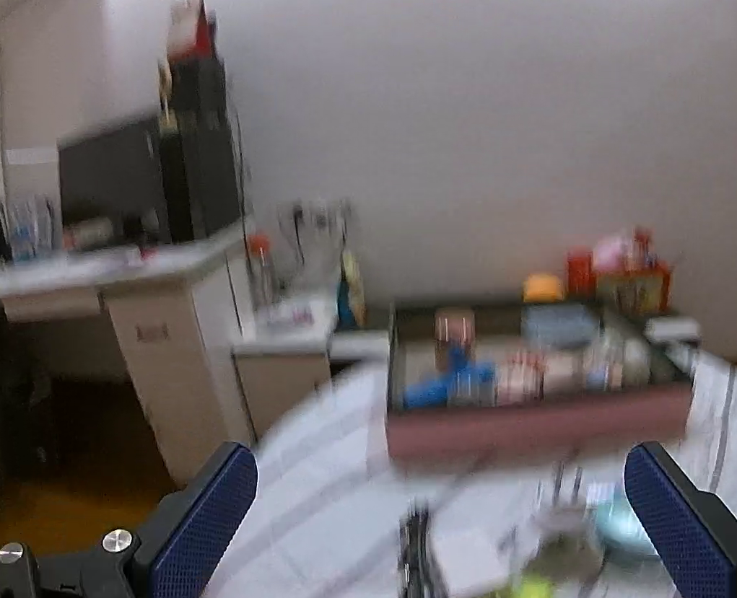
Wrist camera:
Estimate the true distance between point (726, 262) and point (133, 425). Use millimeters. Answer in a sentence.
Point (133, 425) lies at a distance from point (726, 262) of about 2529 millimeters.

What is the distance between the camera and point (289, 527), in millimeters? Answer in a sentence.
Point (289, 527) has a depth from the camera of 286 millimeters.

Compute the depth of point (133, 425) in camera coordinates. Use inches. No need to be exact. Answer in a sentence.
The camera is separated from point (133, 425) by 64 inches.

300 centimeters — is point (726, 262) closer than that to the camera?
Yes.

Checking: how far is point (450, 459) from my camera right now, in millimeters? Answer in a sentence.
The distance between the lens and point (450, 459) is 342 millimeters.

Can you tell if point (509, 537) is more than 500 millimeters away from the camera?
No.

